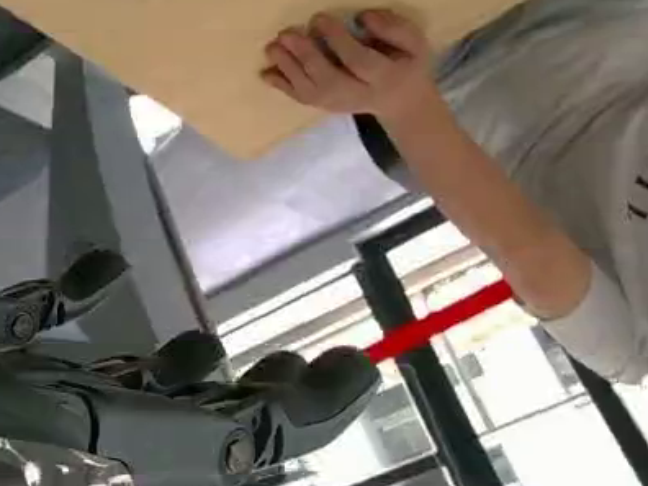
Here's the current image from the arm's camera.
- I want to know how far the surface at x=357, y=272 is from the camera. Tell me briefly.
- The surface at x=357, y=272 has a depth from the camera of 381 centimeters.
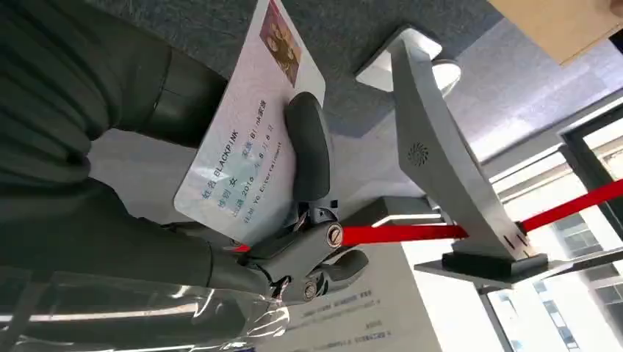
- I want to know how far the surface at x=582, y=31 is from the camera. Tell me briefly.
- The surface at x=582, y=31 has a depth from the camera of 41 centimeters.
